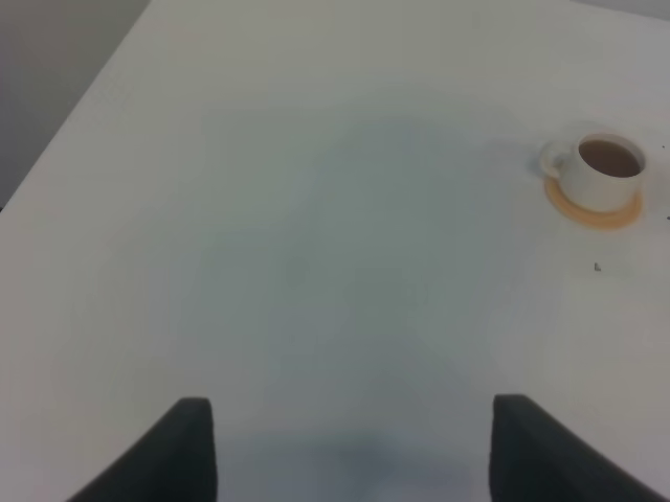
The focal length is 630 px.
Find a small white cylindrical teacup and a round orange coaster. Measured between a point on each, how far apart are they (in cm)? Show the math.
Small white cylindrical teacup: pixel (599, 169), depth ≈ 47.9 cm
Round orange coaster: pixel (615, 220), depth ≈ 47.9 cm
Gap in the image plane ≈ 3.9 cm
Depth gap = 47.9 - 47.9 = 0.0 cm
Distance = √(gap in the image plane² + depth gap²) = √(3.9² + 0.0²) = 3.9 cm
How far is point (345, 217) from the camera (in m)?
0.474
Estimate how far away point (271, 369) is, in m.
0.393
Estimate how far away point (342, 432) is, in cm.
37.1
